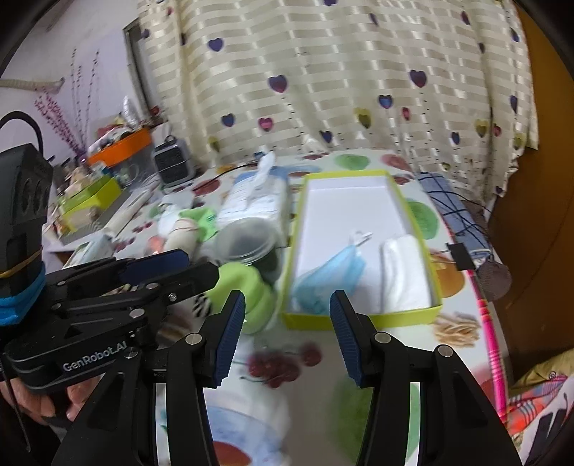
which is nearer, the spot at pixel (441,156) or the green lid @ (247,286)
the green lid @ (247,286)
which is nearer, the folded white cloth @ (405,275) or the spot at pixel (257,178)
the folded white cloth @ (405,275)
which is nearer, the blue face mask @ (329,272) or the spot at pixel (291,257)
the blue face mask @ (329,272)
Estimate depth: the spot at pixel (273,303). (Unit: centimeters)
21.2 centimeters
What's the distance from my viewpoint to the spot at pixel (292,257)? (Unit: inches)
9.9 inches
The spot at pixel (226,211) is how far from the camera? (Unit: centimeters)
27.6 centimeters
